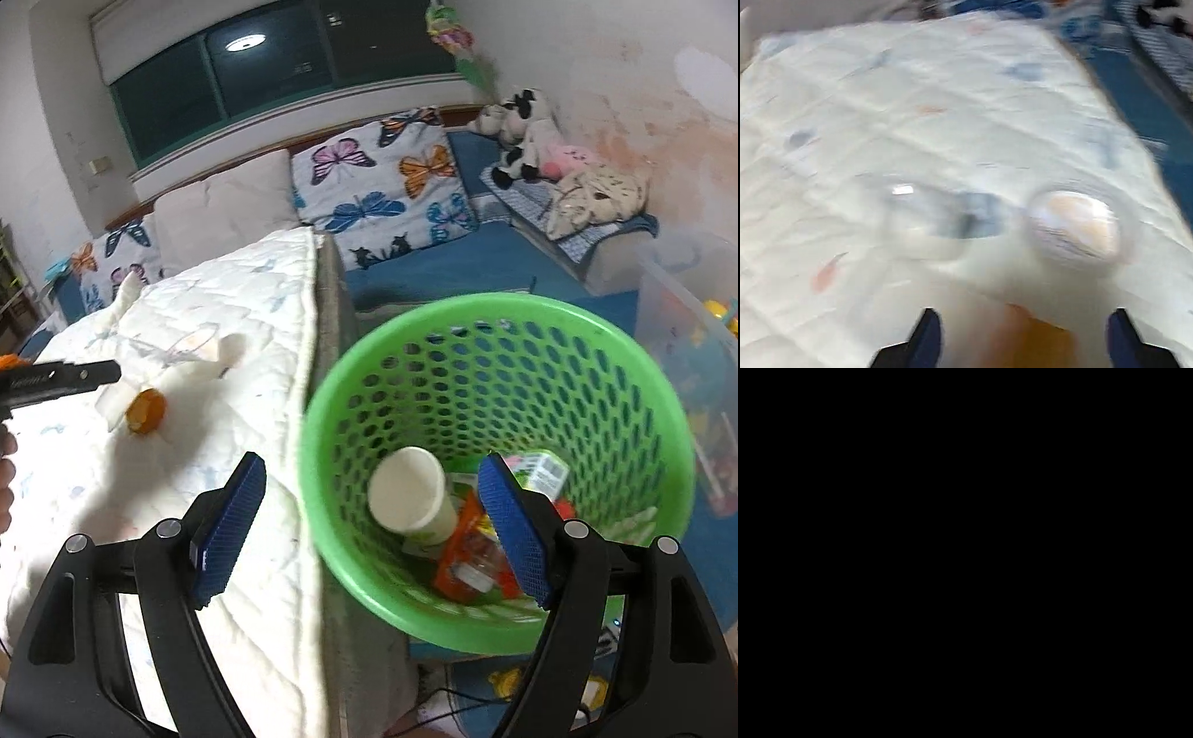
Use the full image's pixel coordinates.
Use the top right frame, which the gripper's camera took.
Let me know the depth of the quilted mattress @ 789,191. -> 231 mm
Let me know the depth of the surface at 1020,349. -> 150 mm
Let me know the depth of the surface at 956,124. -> 290 mm
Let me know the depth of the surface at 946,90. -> 321 mm
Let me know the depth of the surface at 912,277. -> 197 mm
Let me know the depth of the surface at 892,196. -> 235 mm
